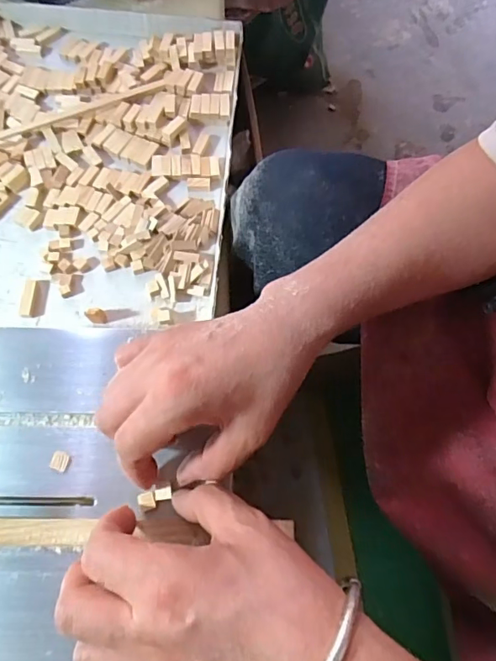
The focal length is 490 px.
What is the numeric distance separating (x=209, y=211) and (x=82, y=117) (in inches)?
7.10

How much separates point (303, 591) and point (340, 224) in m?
0.246

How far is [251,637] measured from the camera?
236 millimetres

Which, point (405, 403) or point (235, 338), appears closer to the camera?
point (235, 338)

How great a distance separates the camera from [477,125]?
4.784ft

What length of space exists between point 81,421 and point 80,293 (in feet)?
0.526

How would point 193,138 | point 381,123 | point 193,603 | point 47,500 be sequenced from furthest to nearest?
point 381,123, point 193,138, point 47,500, point 193,603

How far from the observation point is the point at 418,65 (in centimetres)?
154.1

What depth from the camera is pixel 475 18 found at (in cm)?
158.7

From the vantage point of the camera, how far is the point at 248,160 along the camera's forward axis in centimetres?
102.5

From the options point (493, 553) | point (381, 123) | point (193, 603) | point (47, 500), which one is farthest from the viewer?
point (381, 123)

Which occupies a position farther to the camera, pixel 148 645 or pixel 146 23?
pixel 146 23

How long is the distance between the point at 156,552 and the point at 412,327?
0.247m

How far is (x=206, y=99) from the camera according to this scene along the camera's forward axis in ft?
1.710

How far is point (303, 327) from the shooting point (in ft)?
0.961

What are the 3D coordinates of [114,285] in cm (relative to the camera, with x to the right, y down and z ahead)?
(-12.8, -4.5, 46.7)

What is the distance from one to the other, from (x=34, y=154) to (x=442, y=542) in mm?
511

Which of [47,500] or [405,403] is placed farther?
[405,403]

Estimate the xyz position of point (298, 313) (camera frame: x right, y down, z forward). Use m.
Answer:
(0.030, -0.011, 0.296)

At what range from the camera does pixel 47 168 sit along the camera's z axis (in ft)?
1.603

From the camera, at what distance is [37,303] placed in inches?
17.82

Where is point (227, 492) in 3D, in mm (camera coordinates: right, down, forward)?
(-13, 91, 296)

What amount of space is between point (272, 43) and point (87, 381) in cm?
116.7
